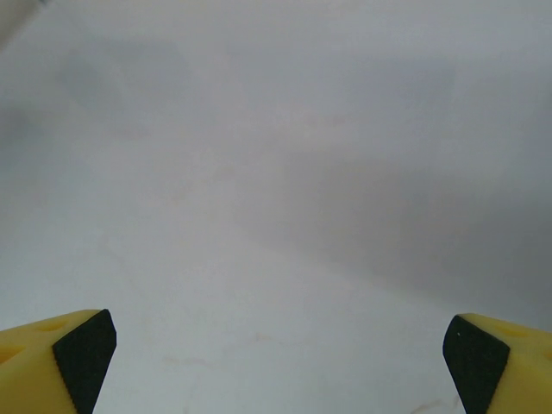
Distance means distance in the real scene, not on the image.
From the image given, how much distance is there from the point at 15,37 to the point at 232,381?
757mm

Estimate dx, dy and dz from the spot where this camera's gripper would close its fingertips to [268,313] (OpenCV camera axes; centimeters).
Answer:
(-0.6, 5.1, 17.4)

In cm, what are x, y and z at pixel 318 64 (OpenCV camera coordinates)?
(5.0, -16.0, 37.8)

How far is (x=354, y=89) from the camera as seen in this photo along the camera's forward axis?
0.347 m

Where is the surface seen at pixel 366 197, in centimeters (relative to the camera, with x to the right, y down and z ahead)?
(7.9, -0.8, 29.0)

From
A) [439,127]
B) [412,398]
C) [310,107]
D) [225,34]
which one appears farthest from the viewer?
[225,34]

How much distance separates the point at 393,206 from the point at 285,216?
0.301 feet

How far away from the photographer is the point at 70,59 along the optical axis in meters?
0.542

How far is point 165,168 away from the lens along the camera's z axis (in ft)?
1.221

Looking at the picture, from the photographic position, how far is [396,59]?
349 mm

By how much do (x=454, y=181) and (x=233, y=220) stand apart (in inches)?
7.60

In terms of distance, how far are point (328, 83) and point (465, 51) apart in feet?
0.444

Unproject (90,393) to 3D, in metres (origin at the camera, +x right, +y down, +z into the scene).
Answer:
(-0.046, 0.047, 0.085)

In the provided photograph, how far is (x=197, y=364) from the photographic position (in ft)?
0.869

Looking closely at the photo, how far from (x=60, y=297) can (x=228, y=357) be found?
0.192m

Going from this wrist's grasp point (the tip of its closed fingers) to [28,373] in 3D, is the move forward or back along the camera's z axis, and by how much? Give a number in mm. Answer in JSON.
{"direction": "back", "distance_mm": 30}

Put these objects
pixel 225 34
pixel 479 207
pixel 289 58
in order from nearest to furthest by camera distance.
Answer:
1. pixel 479 207
2. pixel 289 58
3. pixel 225 34

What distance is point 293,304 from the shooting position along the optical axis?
10.48 inches

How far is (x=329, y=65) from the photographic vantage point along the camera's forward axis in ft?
1.224

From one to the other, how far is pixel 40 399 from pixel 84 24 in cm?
69.0

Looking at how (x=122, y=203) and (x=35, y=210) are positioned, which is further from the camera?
(x=35, y=210)

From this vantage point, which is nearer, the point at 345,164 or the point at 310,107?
the point at 345,164

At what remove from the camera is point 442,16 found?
35.8cm

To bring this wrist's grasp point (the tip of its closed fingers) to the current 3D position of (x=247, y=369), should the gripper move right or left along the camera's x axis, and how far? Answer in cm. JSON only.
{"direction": "left", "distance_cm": 2.1}

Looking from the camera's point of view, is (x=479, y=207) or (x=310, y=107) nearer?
(x=479, y=207)

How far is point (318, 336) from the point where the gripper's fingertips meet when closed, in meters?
0.171

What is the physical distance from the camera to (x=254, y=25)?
0.443m
